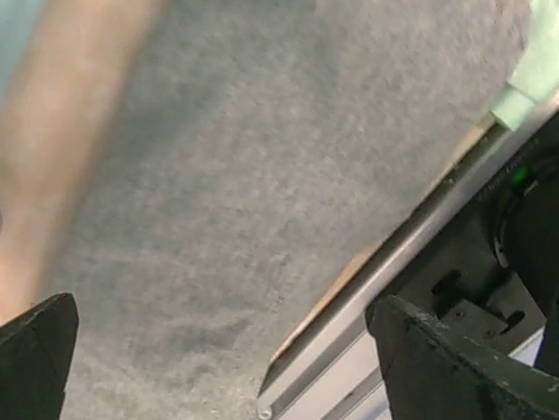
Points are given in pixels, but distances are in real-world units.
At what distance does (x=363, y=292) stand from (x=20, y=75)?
0.184 m

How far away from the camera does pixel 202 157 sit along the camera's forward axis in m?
0.214

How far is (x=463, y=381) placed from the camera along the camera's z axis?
96 mm

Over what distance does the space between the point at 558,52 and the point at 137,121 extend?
160 mm

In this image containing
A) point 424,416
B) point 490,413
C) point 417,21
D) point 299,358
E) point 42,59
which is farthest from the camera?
point 299,358

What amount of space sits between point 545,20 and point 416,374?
152 millimetres

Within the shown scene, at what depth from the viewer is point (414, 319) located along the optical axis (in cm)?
12.6

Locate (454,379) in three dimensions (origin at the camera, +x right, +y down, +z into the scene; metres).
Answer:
(0.031, 0.031, 0.101)

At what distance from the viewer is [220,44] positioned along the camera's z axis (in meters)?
0.204

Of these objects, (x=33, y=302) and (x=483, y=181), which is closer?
(x=483, y=181)

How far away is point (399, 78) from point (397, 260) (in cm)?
9.6

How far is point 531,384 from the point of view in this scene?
3.55 inches

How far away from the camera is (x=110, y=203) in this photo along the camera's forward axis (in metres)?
0.227

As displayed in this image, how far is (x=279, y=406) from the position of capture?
31.1cm

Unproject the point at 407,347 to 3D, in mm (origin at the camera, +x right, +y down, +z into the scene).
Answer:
(29, 31, 126)

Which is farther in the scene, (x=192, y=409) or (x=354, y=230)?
(x=192, y=409)

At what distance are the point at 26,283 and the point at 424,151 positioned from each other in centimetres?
20.3

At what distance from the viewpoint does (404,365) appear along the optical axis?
0.128 metres

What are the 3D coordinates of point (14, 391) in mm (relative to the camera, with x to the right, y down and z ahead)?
(-52, 35, 101)

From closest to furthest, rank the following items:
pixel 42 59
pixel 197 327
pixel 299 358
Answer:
pixel 42 59
pixel 197 327
pixel 299 358

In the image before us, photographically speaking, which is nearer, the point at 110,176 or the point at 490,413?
the point at 490,413

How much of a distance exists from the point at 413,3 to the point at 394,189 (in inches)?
2.60

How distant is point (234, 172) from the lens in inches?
8.46
